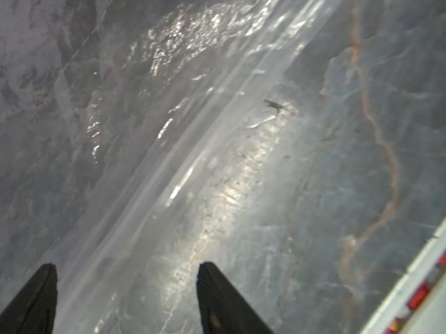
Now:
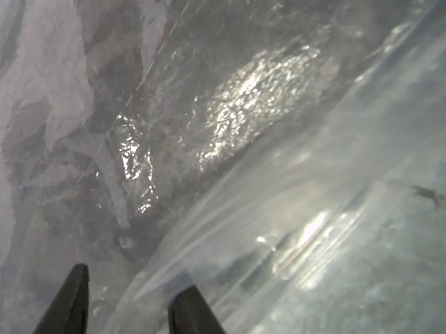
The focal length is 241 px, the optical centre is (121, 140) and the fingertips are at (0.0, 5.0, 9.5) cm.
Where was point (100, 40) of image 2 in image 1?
out of view
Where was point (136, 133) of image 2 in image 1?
[88, 67]
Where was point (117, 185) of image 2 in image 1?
[72, 110]
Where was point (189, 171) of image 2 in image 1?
[131, 96]
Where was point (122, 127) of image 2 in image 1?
[77, 63]
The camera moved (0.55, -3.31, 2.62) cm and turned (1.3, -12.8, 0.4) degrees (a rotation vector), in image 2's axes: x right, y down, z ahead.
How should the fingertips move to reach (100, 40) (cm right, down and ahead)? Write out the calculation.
In image 1: out of view, so can't triangulate
Estimated depth ≈ 11.7 cm
Right of the camera ≈ -1.0 cm
Down from the camera ≈ -4.6 cm
From the fingertips = (right, down, depth) - fingertips = (-1.0, -4.6, 11.7) - (0.0, 5.0, 9.5) = (-1.0, -9.6, 2.2) cm
Between the fingers? no
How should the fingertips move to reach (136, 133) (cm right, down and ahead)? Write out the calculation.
In image 1: (88, 67)
Lens distortion: small, but non-square pixels can throw off triangulation
Estimated depth ≈ 11.4 cm
Right of the camera = (x - centre x) × depth / focal length = (136 - 121) × 11.4 / 241 = 0.7 cm
Down from the camera = (y - centre y) × depth / focal length = (133 - 140) × 11.4 / 241 = -0.3 cm
From the fingertips = (right, down, depth) - fingertips = (0.7, -0.3, 11.4) - (0.0, 5.0, 9.5) = (0.7, -5.3, 1.9) cm
Between the fingers? no
